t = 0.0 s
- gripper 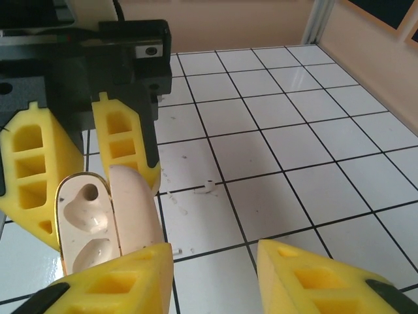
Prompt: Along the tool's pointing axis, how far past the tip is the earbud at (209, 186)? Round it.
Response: 26 cm ahead.

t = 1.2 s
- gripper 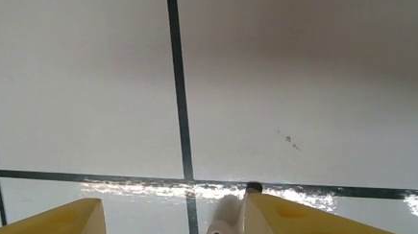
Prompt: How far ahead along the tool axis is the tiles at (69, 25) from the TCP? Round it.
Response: 8 cm in the pointing direction.

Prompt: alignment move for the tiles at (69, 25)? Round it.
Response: You'd go 4 cm left and 2 cm up.

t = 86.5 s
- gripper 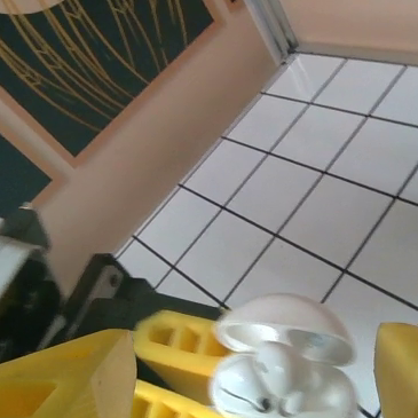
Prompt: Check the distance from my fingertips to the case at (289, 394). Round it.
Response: I'd put it at 5 cm.

